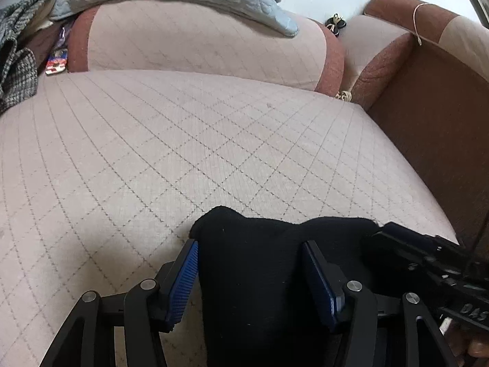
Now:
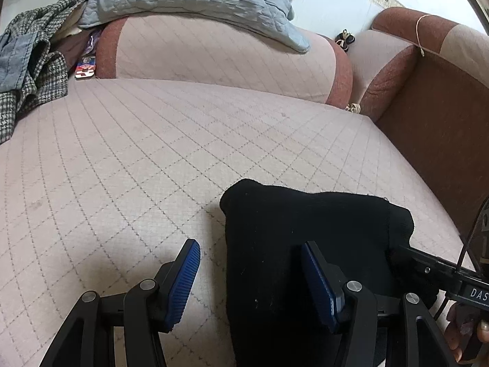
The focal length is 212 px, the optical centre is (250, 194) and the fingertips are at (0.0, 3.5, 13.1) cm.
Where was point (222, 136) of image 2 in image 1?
[197, 135]
